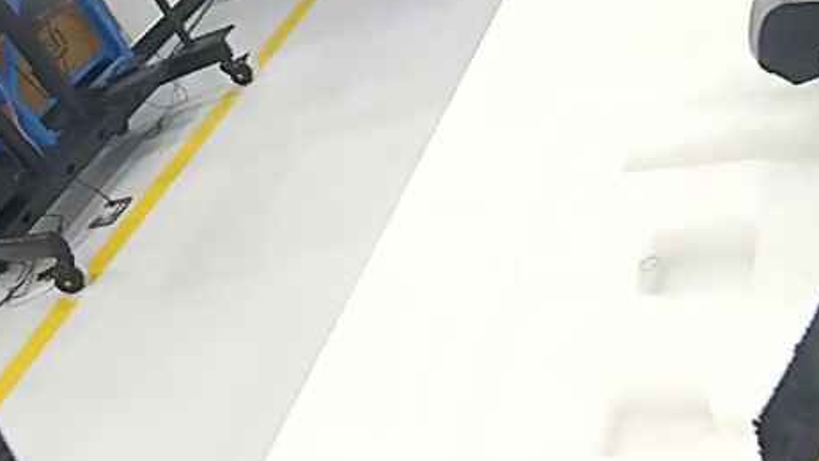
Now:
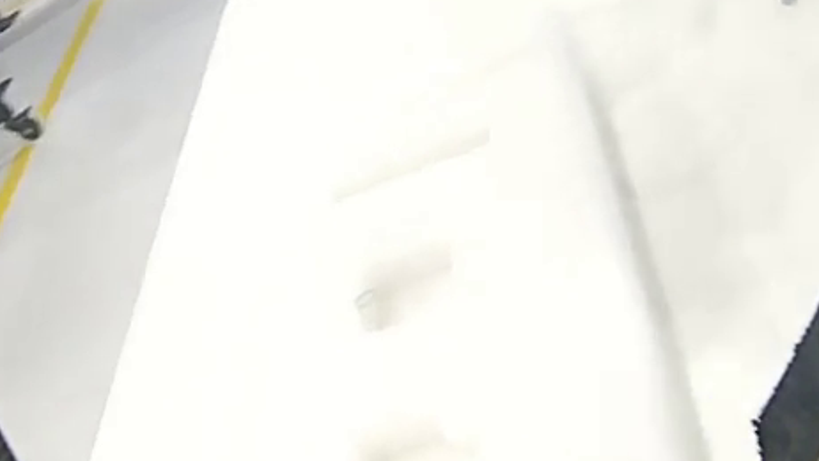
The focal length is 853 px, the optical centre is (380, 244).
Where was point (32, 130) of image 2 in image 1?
[244, 76]
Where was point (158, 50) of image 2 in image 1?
[380, 29]
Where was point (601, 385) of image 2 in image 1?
out of view
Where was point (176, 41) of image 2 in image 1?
[399, 25]
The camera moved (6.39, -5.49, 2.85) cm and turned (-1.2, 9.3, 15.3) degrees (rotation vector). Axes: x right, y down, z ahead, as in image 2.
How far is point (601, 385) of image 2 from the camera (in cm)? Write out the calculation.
In image 1: out of view, so can't triangulate
Depth by eye ≈ 29.2 cm
